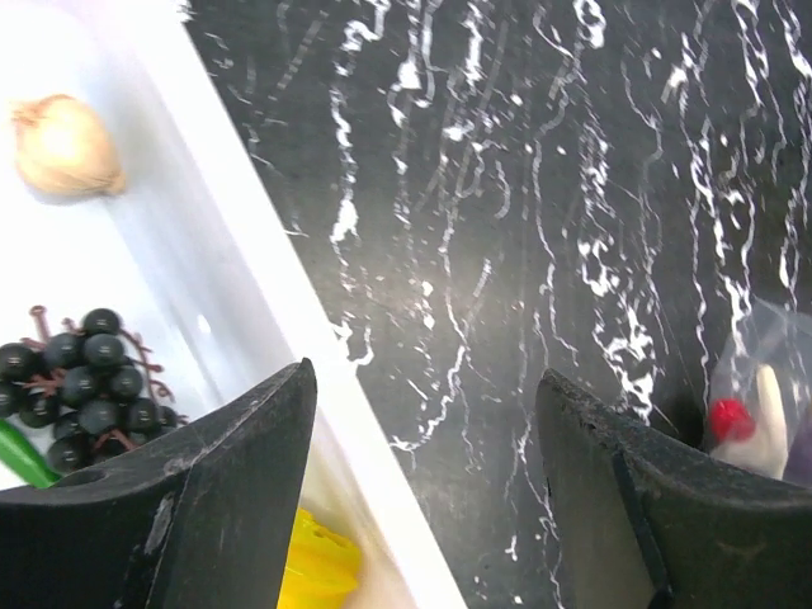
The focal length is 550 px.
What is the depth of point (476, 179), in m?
0.38
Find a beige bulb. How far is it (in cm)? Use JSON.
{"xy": [65, 142], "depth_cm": 26.6}
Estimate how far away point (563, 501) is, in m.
0.12
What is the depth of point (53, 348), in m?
0.26
